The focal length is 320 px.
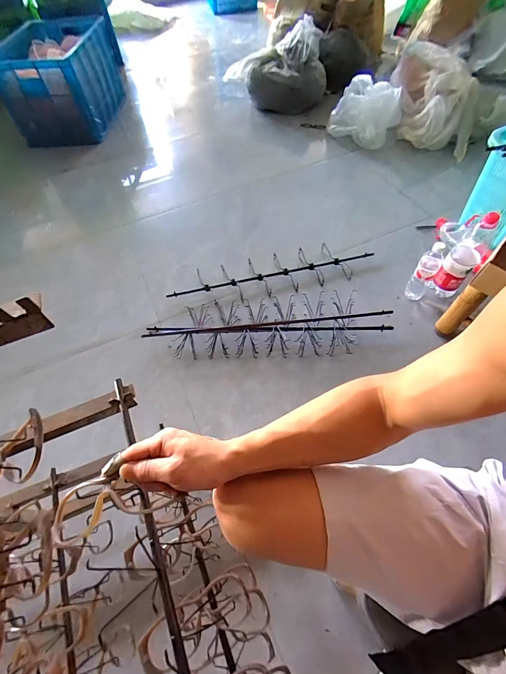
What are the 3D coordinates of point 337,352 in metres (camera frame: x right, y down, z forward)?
(0.243, 0.046, 0.920)

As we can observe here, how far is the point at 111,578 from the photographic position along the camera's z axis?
1.884 feet

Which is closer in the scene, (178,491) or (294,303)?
(178,491)

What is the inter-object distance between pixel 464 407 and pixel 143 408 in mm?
719

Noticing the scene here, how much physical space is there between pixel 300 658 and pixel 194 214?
121.3cm

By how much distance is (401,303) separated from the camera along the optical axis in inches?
39.82

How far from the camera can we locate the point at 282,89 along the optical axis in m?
1.505

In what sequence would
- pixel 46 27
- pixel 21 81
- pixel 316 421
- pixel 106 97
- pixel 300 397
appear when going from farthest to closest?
pixel 46 27
pixel 106 97
pixel 21 81
pixel 300 397
pixel 316 421

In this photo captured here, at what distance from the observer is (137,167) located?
1.696 metres

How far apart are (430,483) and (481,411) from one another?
0.156 metres

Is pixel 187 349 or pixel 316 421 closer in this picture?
pixel 316 421

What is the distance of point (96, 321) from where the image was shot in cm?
100.3

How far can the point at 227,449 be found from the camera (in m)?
0.348

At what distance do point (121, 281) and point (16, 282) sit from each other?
346 mm

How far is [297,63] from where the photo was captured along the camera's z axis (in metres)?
1.424

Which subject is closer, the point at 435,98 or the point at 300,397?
the point at 300,397

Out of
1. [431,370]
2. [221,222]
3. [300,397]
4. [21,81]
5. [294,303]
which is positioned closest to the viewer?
[431,370]

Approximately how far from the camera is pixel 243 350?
0.916 metres

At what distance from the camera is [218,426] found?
844mm

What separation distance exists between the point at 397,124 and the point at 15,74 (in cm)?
168.0

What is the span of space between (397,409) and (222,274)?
0.842 meters

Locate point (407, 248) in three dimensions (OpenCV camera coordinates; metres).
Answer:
(0.543, -0.309, 1.117)

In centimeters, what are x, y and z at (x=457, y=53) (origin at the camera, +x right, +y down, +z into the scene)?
(103.7, -143.8, 161.3)
